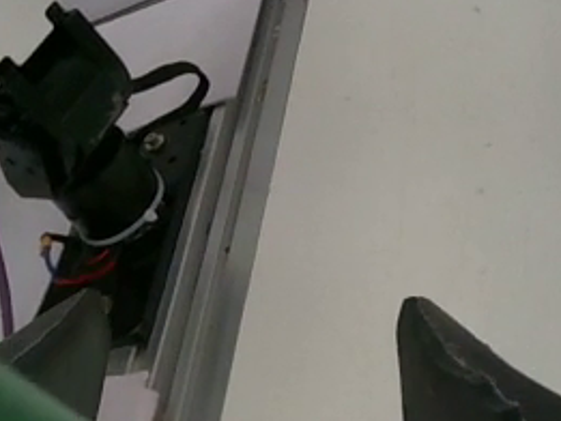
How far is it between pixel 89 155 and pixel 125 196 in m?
0.041

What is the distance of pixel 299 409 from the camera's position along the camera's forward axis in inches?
15.71

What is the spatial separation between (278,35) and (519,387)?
600 mm

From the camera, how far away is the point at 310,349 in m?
0.421

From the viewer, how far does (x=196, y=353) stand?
1.533ft

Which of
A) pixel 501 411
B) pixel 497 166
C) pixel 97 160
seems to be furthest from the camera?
pixel 97 160

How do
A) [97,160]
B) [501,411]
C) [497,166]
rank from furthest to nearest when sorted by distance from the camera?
[97,160], [497,166], [501,411]

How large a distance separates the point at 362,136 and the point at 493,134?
8.5cm

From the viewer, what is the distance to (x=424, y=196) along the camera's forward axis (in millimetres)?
458

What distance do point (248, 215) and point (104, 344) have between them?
0.386m

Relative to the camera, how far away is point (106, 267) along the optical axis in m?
0.527

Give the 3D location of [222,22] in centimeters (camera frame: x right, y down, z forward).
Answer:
(-4.8, -15.6, 70.2)

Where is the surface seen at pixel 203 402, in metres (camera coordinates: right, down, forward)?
(-0.040, 0.100, 0.437)

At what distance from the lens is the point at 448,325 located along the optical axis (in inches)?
4.94

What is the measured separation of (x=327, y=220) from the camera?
48.2cm

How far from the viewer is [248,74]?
0.638 m

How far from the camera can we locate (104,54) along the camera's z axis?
48.1 cm

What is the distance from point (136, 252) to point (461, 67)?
232 mm

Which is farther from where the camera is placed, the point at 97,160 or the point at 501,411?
the point at 97,160

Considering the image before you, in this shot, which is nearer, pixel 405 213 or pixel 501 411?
pixel 501 411

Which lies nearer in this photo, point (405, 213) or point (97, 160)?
point (405, 213)

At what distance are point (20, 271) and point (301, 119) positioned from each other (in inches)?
8.88

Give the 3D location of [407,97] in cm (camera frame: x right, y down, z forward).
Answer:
(7.9, -7.0, 52.4)
